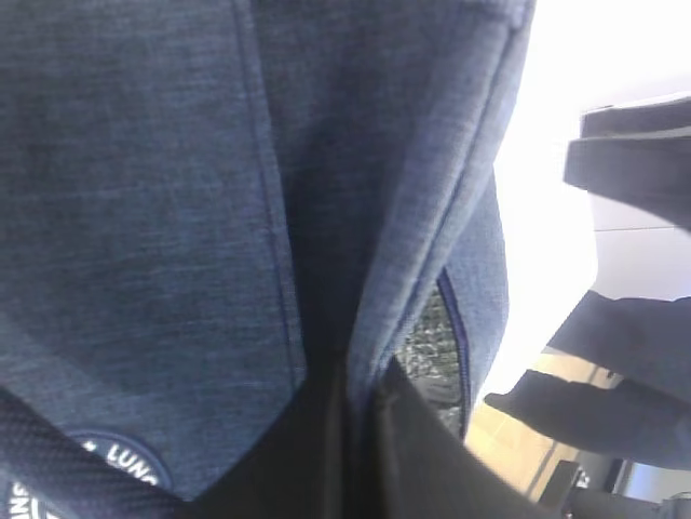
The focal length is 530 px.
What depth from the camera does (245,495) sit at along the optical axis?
65 millimetres

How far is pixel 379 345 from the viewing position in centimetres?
10.4

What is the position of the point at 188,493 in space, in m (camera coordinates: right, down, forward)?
(-0.038, 0.061, 0.131)

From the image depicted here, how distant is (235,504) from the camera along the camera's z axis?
6.3cm

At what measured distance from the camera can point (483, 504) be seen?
63 millimetres

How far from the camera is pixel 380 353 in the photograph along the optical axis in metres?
0.11

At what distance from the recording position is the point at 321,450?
0.251ft

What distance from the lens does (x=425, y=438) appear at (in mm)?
80

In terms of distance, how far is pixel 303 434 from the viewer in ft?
0.26
